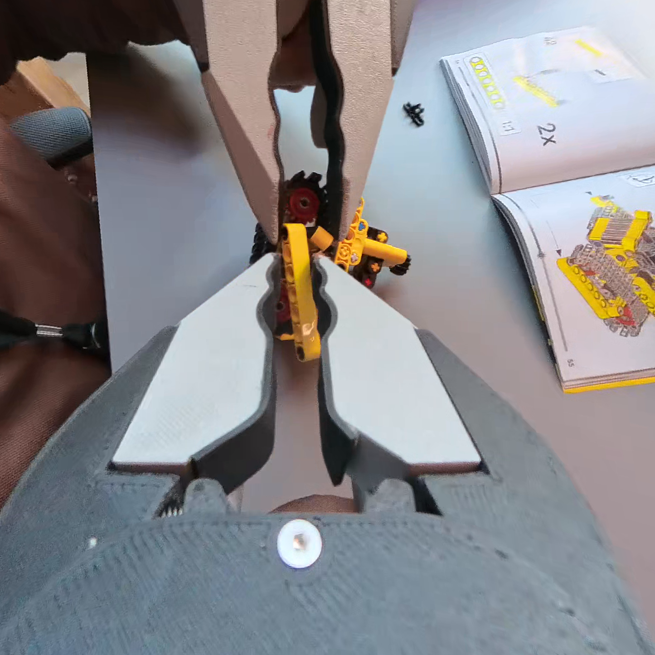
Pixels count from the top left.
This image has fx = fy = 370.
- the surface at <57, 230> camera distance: 0.230 meters.
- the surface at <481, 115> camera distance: 0.228 meters.
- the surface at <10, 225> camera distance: 0.200 meters.
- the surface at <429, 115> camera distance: 0.248 meters.
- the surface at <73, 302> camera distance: 0.233 meters.
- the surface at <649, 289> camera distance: 0.195 meters.
